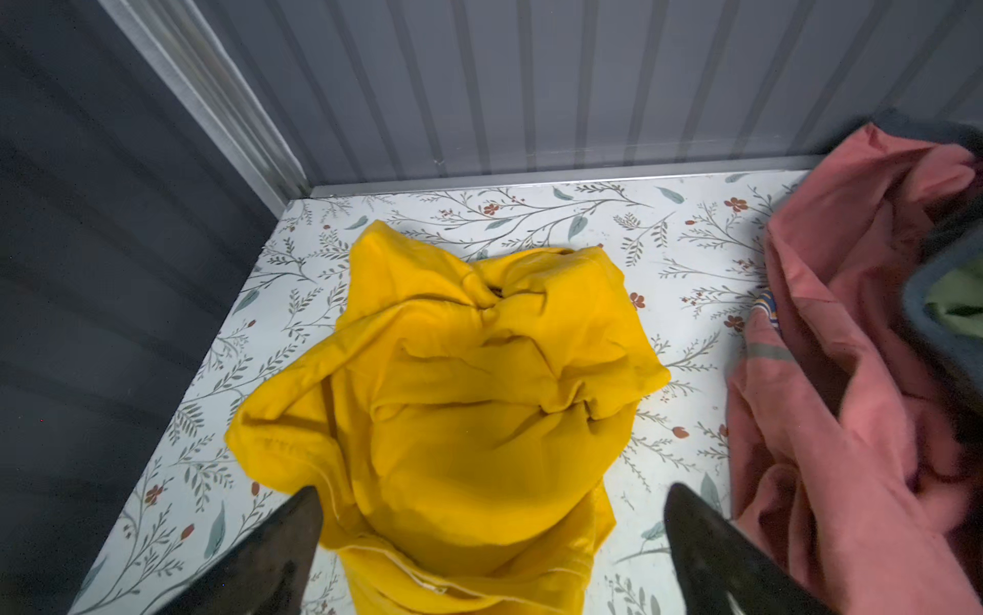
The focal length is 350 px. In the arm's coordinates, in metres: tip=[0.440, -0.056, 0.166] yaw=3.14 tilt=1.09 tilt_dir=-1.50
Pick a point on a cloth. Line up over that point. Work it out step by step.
Cloth: pixel (479, 400)
Where the gripper would land: (520, 538)
Offset right in the picture: about -0.019 m
Offset up in the picture: about 0.066 m
Picture right, in the arm's axes = (cos(yaw), sin(yaw)) = (cos(3.14), sin(3.14)) = (-1.000, 0.002)
Picture up, in the arm's axes = (-sin(yaw), cos(yaw)) = (-0.002, -1.000)
Move = offset right * picture right + offset up * picture up = -0.019 * (-1.000, 0.002) + 0.066 * (-0.002, -1.000) = (0.019, -0.066) m
Goal = tip + move = (0.440, -0.056) + (0.019, -0.066) = (0.459, -0.122) m
Length of the move = sqrt(0.019^2 + (-0.066)^2) = 0.069 m
Already lined up (within 0.02 m)? 0.069 >= 0.02, so no
